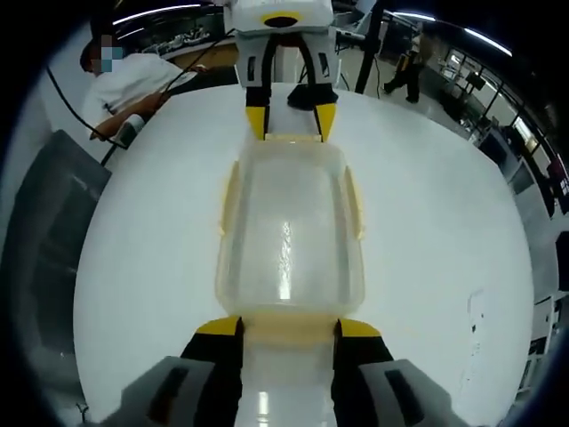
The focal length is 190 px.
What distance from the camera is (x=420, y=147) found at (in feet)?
0.88

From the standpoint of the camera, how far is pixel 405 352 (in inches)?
5.19

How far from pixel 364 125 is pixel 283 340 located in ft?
1.10

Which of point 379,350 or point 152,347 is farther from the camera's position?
point 152,347

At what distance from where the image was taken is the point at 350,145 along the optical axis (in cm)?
24.5

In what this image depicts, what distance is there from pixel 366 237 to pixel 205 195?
0.18m

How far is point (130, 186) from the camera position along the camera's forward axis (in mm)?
204

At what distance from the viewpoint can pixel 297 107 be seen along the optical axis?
0.28 metres

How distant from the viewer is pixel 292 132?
25.1 cm

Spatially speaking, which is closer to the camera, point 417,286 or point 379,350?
point 379,350

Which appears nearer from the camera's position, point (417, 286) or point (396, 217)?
point (417, 286)

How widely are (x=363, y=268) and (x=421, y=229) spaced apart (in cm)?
10.6

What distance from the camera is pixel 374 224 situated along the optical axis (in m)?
0.19

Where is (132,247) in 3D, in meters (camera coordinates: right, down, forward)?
(-0.182, 0.024, 0.167)

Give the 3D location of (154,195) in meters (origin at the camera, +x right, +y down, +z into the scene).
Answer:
(-0.172, -0.042, 0.198)

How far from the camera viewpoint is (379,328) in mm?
145

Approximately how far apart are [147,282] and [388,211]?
28.4 cm

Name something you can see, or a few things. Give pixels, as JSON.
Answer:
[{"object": "seated person", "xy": [133, 84]}]
